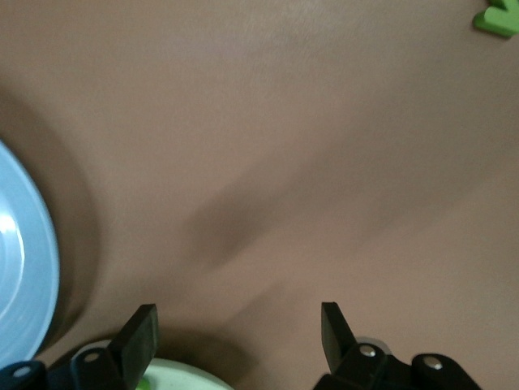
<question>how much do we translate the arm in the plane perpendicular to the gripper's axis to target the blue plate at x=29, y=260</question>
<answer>0.123 m to the left; 0.021 m up.</answer>
